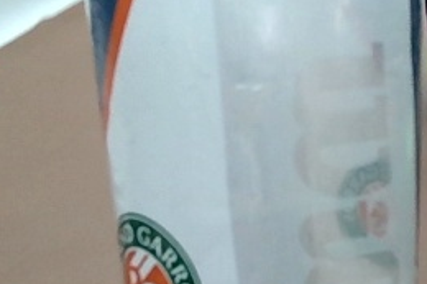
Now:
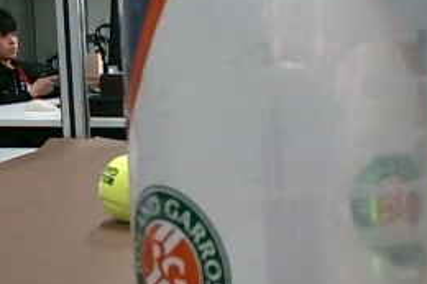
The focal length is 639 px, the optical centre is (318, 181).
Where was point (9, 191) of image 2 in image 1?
hidden
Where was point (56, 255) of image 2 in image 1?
hidden
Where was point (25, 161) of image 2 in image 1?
out of view
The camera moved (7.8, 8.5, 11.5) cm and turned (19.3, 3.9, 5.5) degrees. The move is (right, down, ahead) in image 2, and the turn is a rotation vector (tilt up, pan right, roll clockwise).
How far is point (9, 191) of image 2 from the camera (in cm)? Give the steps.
Match in image 1: hidden, so can't triangulate
Estimated depth ≈ 75.5 cm
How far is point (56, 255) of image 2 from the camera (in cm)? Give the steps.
Match in image 1: hidden, so can't triangulate
Estimated depth ≈ 51.8 cm
